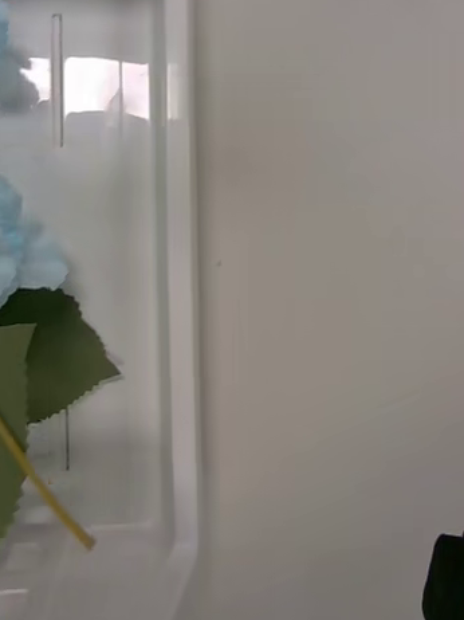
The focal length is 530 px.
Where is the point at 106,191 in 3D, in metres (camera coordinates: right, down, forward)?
(-0.070, -0.067, 0.290)

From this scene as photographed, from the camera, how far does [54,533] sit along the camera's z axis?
0.934 ft

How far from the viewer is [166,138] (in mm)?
273

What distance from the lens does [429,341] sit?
33.0 centimetres

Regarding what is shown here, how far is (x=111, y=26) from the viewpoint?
0.29 metres

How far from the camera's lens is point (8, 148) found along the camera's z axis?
280 mm

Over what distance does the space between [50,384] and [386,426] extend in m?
0.20

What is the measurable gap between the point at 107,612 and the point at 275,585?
11.3cm

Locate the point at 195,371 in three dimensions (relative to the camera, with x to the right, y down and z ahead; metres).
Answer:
(-0.019, 0.031, 0.273)

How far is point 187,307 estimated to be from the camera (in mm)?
269

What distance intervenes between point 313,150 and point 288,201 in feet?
0.11

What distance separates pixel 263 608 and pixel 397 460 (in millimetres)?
118

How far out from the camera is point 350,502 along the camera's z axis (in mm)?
324

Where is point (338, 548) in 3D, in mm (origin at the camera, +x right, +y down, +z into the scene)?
(63, 143, 324)

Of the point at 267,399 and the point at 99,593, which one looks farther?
the point at 267,399

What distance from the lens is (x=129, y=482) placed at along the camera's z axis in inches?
11.66

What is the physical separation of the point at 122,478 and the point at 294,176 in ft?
0.66

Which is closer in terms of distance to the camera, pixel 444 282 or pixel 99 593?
pixel 99 593

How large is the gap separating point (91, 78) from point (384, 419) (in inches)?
10.36

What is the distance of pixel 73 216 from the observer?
287 millimetres
